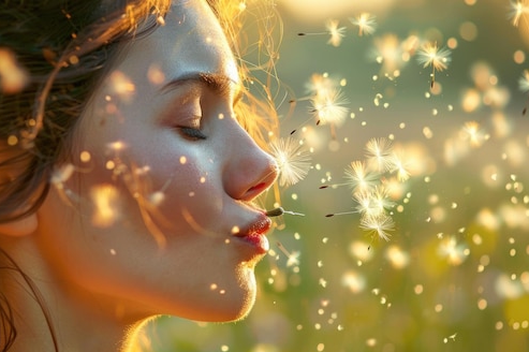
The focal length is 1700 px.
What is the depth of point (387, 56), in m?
1.082
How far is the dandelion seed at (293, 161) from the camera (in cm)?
94.0
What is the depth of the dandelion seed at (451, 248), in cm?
119.7
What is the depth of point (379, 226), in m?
0.981
